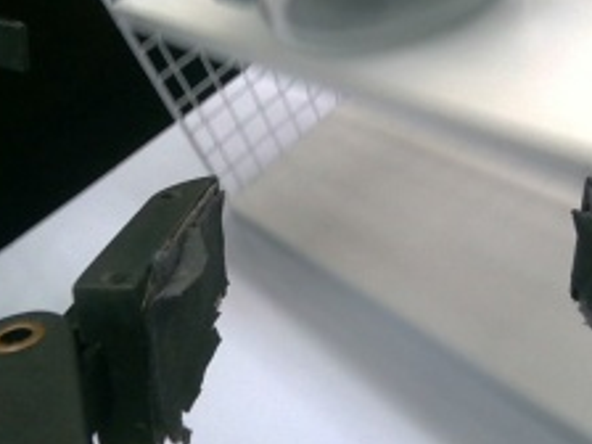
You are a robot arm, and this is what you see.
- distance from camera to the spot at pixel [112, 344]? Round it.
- 7 cm.
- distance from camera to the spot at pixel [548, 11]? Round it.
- 21 cm.
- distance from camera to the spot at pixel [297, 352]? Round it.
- 40 cm.
